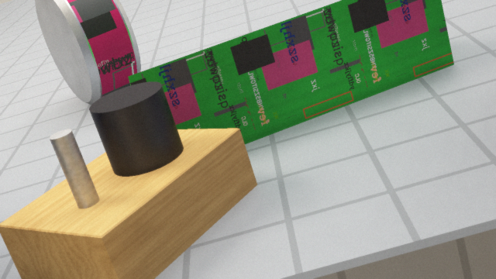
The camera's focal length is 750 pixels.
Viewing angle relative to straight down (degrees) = 69
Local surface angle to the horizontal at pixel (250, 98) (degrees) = 90
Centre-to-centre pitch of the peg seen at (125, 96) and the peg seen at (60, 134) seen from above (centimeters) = 3.4
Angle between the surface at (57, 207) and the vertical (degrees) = 90
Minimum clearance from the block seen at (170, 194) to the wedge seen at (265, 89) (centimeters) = 0.5
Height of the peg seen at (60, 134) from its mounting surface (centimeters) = 2.8
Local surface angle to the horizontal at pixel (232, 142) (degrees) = 90
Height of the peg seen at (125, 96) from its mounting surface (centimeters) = 2.7
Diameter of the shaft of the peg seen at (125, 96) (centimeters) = 2.9
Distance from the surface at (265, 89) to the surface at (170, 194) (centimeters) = 9.8
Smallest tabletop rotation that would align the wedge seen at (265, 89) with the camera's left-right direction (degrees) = 16
